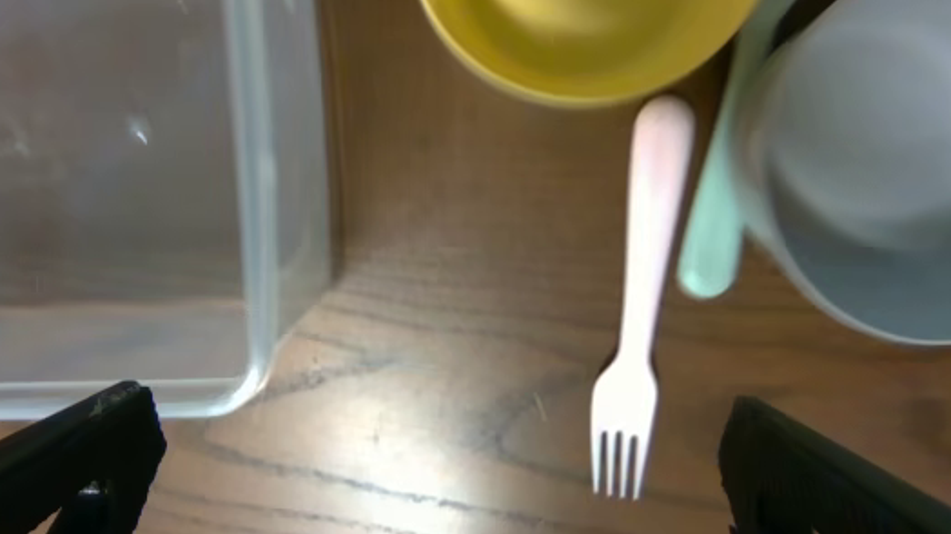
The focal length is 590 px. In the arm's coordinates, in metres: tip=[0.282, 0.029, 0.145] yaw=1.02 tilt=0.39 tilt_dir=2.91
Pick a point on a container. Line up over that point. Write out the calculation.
Container: at (73, 171)
Where the gripper would land: (480, 284)
Gap right in the picture ≈ -0.187 m
Gap up in the picture ≈ 0.046 m
Picture right, in the arm's axes = (cos(yaw), sin(yaw)) = (cos(1.02), sin(1.02)) = (0.523, 0.852)
Picture up, in the arm's axes = (-sin(yaw), cos(yaw)) = (-0.852, 0.523)
Move = gap right × picture right + gap up × picture up = -0.187 × (0.523, 0.852) + 0.046 × (-0.852, 0.523) = (-0.137, -0.135) m
New position = tip + move = (0.282, 0.029) + (-0.137, -0.135) = (0.145, -0.106) m
Distance to move = √((-0.137)² + (-0.135)²) = 0.192 m
Lined up already (within 0.02 m)? 0.192 ≥ 0.02, so no
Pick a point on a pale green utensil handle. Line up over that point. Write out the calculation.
Pale green utensil handle: at (719, 226)
Where the gripper would land: (480, 284)
Gap right in the picture ≈ 0.091 m
Gap up in the picture ≈ 0.027 m
Picture right, in the arm's axes = (cos(yaw), sin(yaw)) = (cos(1.02), sin(1.02)) = (0.523, 0.852)
Picture up, in the arm's axes = (-sin(yaw), cos(yaw)) = (-0.852, 0.523)
Move = gap right × picture right + gap up × picture up = 0.091 × (0.523, 0.852) + 0.027 × (-0.852, 0.523) = (0.025, 0.092) m
New position = tip + move = (0.282, 0.029) + (0.025, 0.092) = (0.307, 0.121) m
Distance to move = √(0.025² + 0.092²) = 0.095 m
Lined up already (within 0.02 m)? 0.095 ≥ 0.02, so no
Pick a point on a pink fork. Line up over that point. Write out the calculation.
Pink fork: at (639, 298)
Where the gripper would land: (480, 284)
Gap right in the picture ≈ 0.064 m
Gap up in the picture ≈ -0.003 m
Picture right, in the arm's axes = (cos(yaw), sin(yaw)) = (cos(1.02), sin(1.02)) = (0.523, 0.852)
Picture up, in the arm's axes = (-sin(yaw), cos(yaw)) = (-0.852, 0.523)
Move = gap right × picture right + gap up × picture up = 0.064 × (0.523, 0.852) + (-0.003) × (-0.852, 0.523) = (0.036, 0.053) m
New position = tip + move = (0.282, 0.029) + (0.036, 0.053) = (0.318, 0.082) m
Distance to move = √(0.036² + 0.053²) = 0.064 m
Lined up already (within 0.02 m)? 0.064 ≥ 0.02, so no
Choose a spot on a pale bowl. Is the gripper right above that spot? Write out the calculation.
Pale bowl: at (899, 153)
Where the gripper would land: (480, 284)
Gap right in the picture ≈ 0.156 m
Gap up in the picture ≈ 0.055 m
Picture right, in the arm's axes = (cos(yaw), sin(yaw)) = (cos(1.02), sin(1.02)) = (0.523, 0.852)
Picture up, in the arm's axes = (-sin(yaw), cos(yaw)) = (-0.852, 0.523)
Move = gap right × picture right + gap up × picture up = 0.156 × (0.523, 0.852) + 0.055 × (-0.852, 0.523) = (0.035, 0.162) m
New position = tip + move = (0.282, 0.029) + (0.035, 0.162) = (0.317, 0.191) m
Distance to move = √(0.035² + 0.162²) = 0.166 m
Lined up (within 0.02 m)? 0.166 ≥ 0.02, so no
